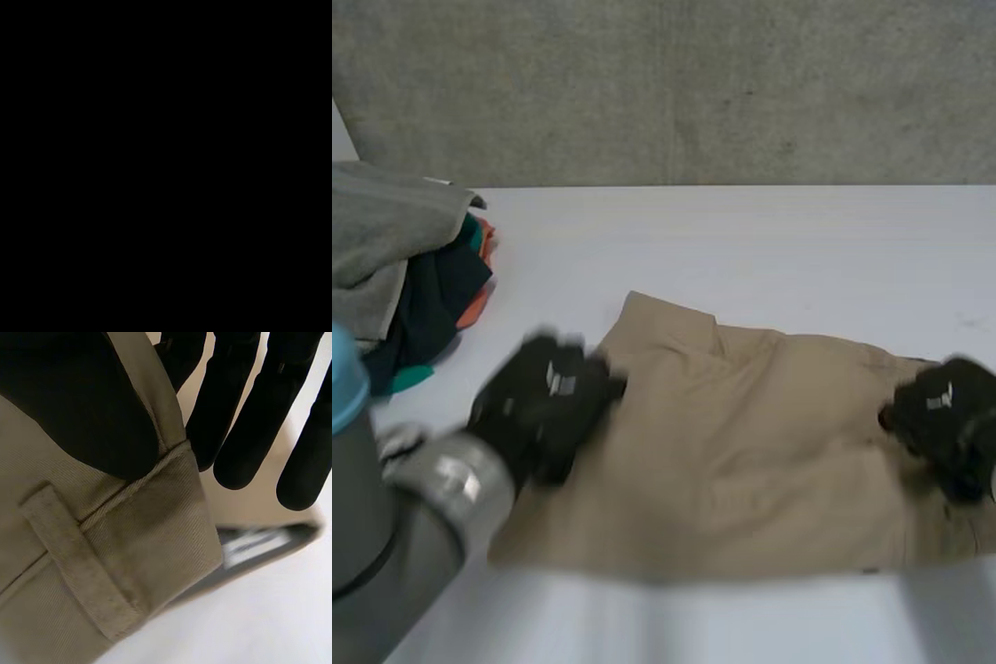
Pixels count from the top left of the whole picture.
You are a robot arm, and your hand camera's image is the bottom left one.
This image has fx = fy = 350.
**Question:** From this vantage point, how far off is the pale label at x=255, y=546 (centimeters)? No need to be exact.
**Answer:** 28 cm

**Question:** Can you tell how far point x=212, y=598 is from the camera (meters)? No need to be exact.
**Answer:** 0.24 m

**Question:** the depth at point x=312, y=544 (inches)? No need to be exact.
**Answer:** 12 in

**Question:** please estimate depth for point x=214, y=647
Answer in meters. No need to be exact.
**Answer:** 0.22 m

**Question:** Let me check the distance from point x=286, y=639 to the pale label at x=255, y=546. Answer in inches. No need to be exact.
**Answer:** 3 in

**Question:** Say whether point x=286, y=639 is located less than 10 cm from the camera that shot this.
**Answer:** no

